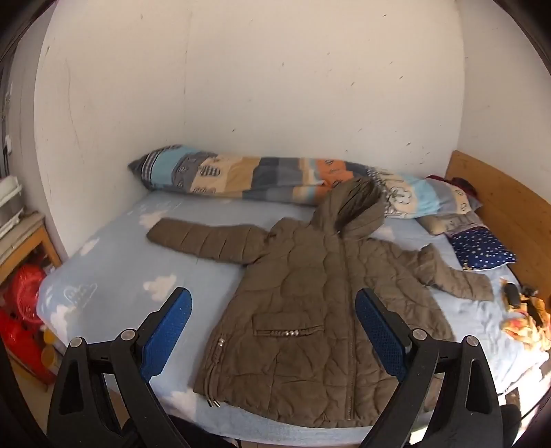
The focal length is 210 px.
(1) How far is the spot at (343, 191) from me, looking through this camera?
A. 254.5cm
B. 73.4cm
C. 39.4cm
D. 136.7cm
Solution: B
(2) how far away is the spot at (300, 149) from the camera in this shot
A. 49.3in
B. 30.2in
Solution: A
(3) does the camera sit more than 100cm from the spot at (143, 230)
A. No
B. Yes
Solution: A
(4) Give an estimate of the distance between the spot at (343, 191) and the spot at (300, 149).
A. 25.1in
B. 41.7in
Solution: A
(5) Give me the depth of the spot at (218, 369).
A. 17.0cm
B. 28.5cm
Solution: B
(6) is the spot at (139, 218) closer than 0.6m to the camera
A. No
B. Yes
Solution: A
